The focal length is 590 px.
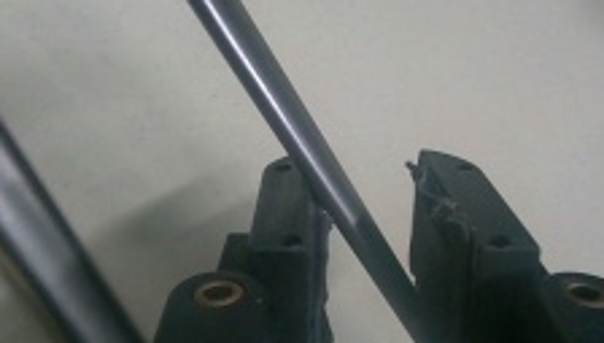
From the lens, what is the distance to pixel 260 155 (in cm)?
13.4

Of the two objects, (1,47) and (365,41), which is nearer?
(1,47)

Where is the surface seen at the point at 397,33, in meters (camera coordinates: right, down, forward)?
(0.031, -0.044, 0.187)

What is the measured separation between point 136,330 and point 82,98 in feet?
0.154

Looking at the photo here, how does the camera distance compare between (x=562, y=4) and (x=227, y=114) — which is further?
(x=562, y=4)

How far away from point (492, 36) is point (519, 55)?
0.048 ft

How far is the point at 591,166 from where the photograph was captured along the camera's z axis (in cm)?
21.9

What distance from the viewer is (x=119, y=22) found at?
129 mm

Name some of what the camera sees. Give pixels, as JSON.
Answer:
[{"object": "slim steel handle", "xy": [281, 109]}]

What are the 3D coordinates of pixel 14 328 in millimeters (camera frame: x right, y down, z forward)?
(-45, 25, 92)

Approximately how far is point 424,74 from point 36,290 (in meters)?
0.132

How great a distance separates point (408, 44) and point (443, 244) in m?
0.115

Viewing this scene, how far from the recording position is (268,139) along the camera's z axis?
0.451 feet

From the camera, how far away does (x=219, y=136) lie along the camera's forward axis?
0.130 metres

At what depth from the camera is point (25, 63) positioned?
0.113 meters

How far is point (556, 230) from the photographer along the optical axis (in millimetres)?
188

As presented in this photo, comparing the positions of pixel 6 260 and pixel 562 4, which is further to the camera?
pixel 562 4

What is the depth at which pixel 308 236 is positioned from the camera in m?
0.079
